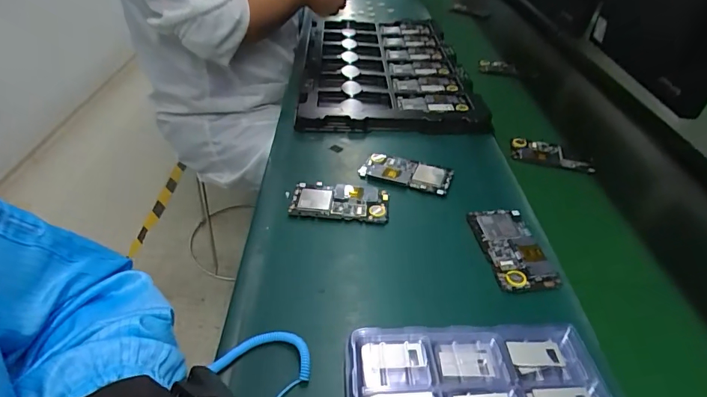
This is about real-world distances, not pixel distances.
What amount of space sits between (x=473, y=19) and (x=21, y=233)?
1.233m

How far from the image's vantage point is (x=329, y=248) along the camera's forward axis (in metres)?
0.500

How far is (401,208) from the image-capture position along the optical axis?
565 mm

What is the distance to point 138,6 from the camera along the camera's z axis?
80.2cm

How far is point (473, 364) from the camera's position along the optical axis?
14.42 inches

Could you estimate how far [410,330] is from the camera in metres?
0.378

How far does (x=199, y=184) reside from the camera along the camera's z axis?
4.826ft

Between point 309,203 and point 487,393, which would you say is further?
point 309,203

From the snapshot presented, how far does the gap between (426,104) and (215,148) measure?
0.479m

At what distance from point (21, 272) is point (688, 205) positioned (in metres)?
0.950

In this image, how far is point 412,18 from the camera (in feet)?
3.839

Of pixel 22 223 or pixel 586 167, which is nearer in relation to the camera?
pixel 22 223

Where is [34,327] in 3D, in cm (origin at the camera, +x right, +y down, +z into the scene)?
(-18.7, 7.5, 24.4)

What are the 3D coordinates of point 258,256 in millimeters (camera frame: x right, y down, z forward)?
(-109, 66, 485)

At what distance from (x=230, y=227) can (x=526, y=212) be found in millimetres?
1149

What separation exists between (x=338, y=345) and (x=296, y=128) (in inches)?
15.37

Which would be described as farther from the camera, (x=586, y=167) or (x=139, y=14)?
(x=139, y=14)

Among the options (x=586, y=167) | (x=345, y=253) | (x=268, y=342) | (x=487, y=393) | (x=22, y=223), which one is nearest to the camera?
(x=22, y=223)

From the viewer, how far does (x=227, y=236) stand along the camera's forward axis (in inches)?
57.56

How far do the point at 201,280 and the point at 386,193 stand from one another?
97.4 centimetres

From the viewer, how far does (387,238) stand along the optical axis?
51.7 cm

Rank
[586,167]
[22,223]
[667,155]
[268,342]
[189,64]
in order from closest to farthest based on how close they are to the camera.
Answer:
[22,223] → [268,342] → [586,167] → [667,155] → [189,64]

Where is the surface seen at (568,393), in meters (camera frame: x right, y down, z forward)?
(0.170, 0.156, 0.345)
